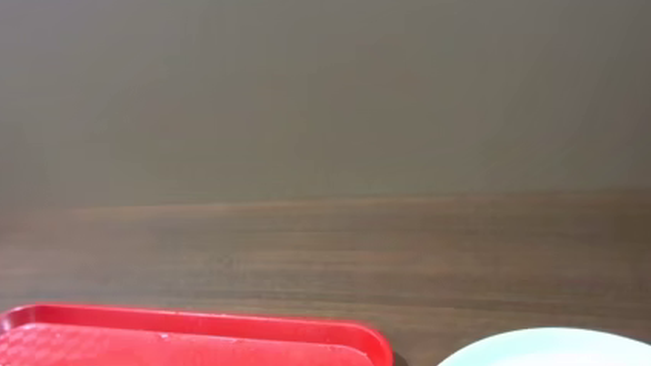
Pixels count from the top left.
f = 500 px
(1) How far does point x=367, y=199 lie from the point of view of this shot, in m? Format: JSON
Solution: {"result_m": 0.645}
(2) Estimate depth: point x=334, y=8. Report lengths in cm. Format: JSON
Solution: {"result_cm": 56.5}
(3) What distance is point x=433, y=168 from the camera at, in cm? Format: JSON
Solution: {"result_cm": 60.4}
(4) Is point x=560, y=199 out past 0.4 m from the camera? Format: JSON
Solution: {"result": true}
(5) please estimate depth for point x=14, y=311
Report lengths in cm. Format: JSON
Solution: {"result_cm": 49.4}
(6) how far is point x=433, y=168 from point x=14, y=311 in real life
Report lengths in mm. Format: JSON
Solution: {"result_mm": 471}
